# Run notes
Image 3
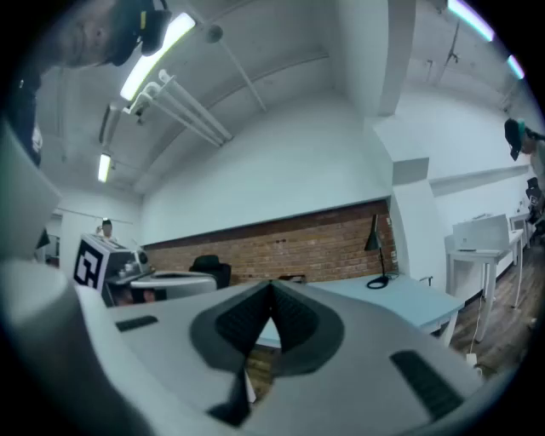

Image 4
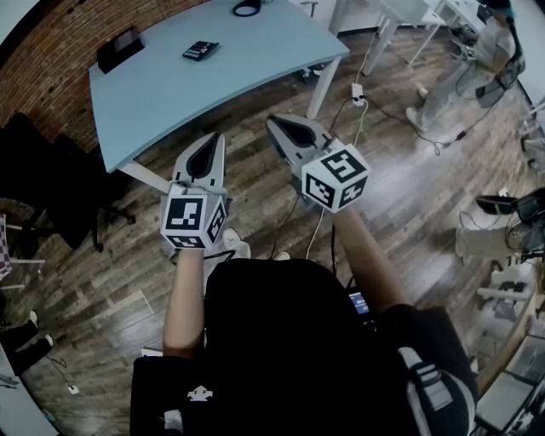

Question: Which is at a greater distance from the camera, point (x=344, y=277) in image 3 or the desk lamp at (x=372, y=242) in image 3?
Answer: point (x=344, y=277) in image 3

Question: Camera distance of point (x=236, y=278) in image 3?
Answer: 141cm

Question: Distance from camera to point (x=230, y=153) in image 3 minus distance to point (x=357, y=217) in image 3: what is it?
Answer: 55cm

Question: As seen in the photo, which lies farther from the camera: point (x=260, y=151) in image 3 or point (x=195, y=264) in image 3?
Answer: point (x=260, y=151) in image 3

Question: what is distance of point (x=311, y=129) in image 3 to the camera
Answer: 122cm

